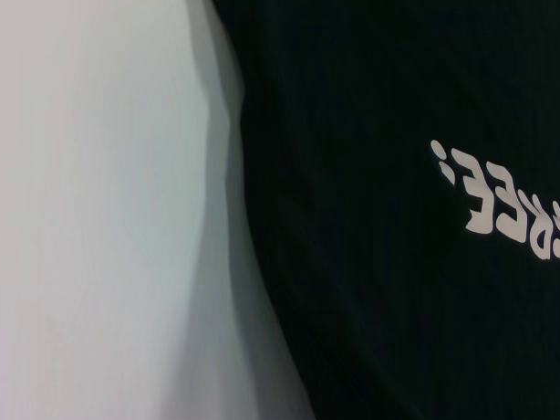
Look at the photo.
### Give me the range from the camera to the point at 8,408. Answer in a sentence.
Seen from the camera, the point at 8,408 lies at a depth of 15 cm.

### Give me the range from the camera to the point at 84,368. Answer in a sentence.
Seen from the camera, the point at 84,368 lies at a depth of 16 cm.

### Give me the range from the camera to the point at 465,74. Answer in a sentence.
Seen from the camera, the point at 465,74 lies at a depth of 38 cm.

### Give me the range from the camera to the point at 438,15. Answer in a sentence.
Seen from the camera, the point at 438,15 lies at a depth of 38 cm.

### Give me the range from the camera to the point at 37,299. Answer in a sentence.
Seen from the camera, the point at 37,299 lies at a depth of 16 cm.

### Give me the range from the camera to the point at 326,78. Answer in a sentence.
Seen from the camera, the point at 326,78 lies at a depth of 27 cm.

